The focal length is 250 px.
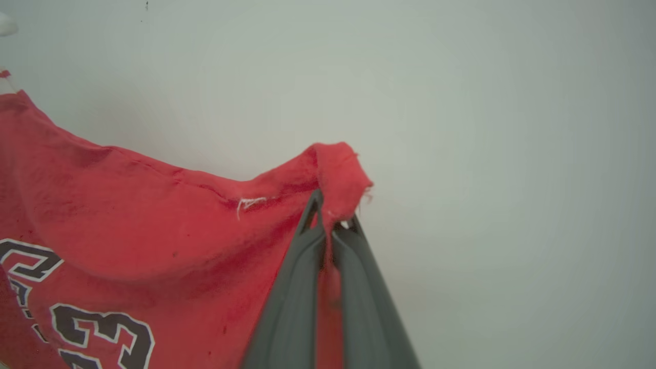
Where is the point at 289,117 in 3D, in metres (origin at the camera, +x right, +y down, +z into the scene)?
(-0.040, -0.070, 0.279)

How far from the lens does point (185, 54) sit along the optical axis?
31.2 cm

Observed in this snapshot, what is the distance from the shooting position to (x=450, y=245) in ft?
0.883

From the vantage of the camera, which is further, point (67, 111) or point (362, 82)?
point (67, 111)

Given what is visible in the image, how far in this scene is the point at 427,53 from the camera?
0.286 meters

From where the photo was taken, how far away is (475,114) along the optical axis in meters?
0.266

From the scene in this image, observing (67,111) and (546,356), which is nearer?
(546,356)

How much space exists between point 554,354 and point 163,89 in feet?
1.969

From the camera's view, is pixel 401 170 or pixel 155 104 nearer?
pixel 401 170

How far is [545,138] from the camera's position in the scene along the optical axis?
0.262 metres

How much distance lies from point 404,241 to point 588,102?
251 mm

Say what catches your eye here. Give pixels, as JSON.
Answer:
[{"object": "bright red soft-fabric garment", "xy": [154, 230]}]

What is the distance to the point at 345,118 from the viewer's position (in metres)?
0.269

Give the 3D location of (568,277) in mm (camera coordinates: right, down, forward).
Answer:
(256, 103, 251)

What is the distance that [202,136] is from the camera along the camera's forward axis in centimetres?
34.8

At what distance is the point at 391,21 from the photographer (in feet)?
0.964

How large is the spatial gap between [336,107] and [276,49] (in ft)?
0.317

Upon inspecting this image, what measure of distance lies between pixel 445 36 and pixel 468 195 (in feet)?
0.598
